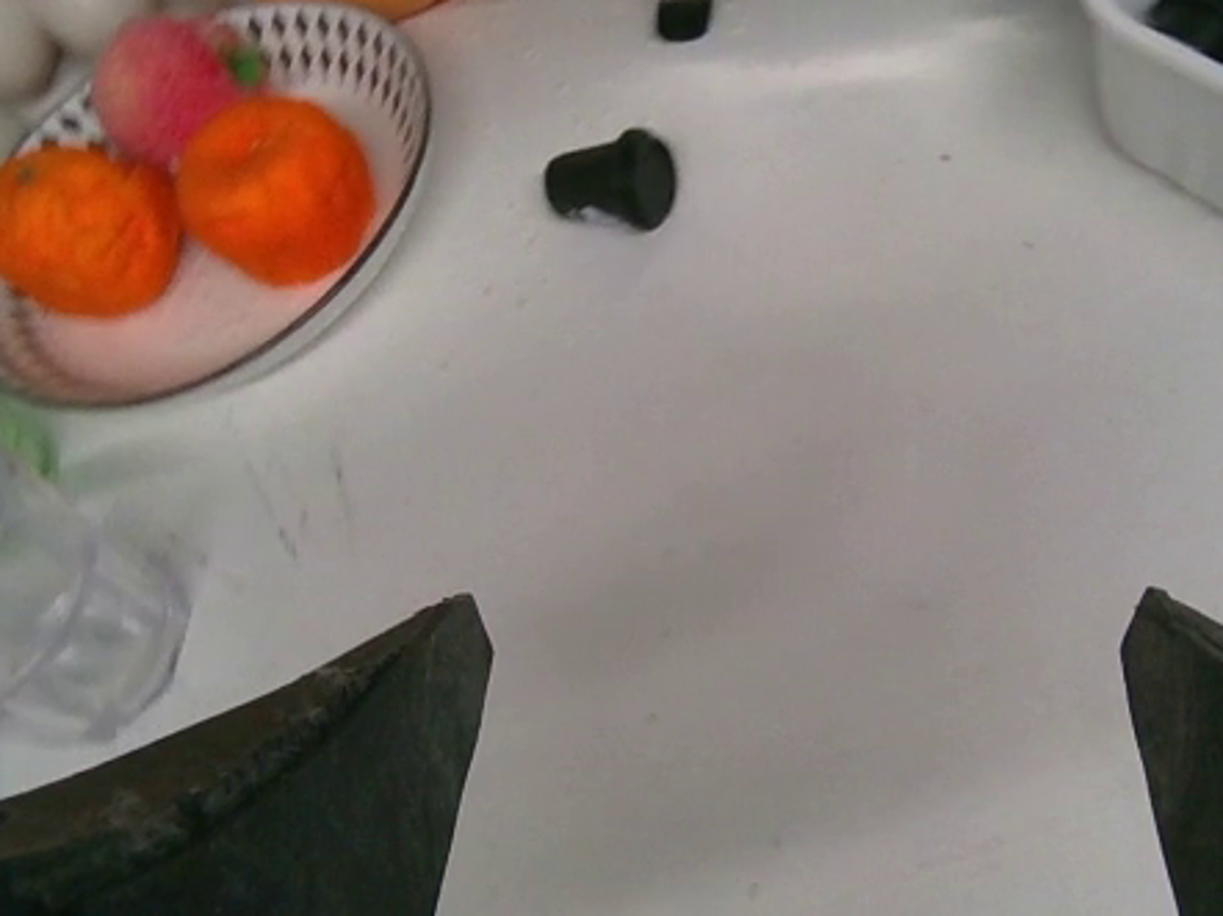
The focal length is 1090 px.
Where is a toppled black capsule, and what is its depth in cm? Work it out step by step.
Pixel: (621, 178)
Endpoints: (550, 163), (675, 186)
Size in the image = √((675 - 550)² + (186 - 163)²) = 127 px
Physical size ≈ 4.6 cm
Distance from the camera = focal length × physical size / size in the image = 1090 × 4.6 / 127 = 39.5 cm
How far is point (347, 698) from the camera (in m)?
0.108
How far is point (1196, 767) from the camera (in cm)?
11.8
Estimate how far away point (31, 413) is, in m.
0.414
